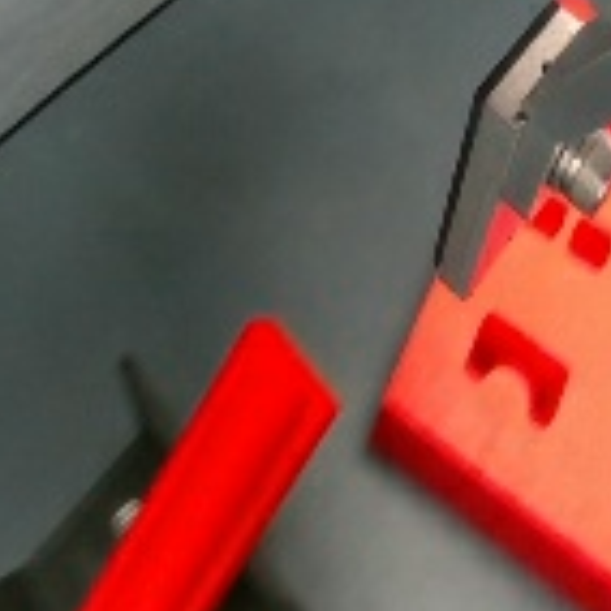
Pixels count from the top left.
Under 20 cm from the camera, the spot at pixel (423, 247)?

No.

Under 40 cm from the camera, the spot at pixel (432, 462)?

Yes.

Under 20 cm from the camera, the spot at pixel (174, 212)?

No.

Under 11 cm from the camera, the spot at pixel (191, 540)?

No.

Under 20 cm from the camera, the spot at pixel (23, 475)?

No.

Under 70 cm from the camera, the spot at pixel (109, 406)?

Yes.

